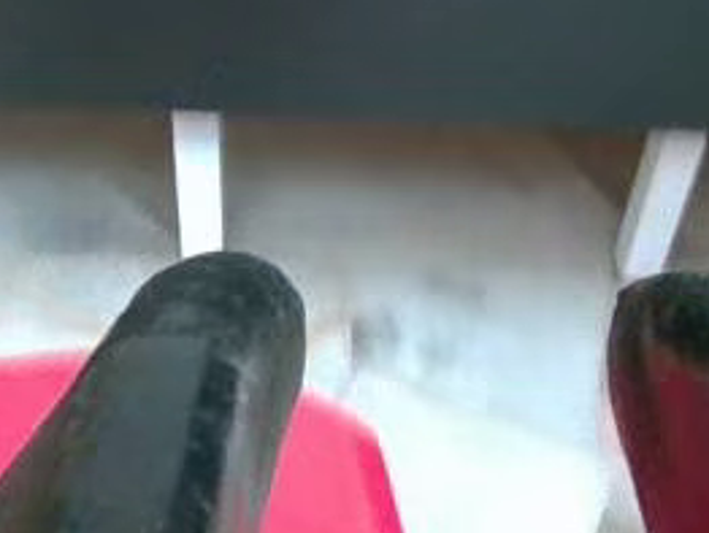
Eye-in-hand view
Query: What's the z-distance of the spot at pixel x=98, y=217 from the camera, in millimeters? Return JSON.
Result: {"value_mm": 1006}
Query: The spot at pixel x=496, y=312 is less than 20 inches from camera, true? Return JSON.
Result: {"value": false}
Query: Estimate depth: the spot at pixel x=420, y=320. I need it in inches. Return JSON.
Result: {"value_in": 36.7}
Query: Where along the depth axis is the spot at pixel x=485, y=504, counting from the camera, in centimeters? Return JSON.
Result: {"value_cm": 79.7}
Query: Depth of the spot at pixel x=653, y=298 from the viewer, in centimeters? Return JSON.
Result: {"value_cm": 9.2}
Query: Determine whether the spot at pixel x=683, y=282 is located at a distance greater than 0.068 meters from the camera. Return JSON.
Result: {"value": true}
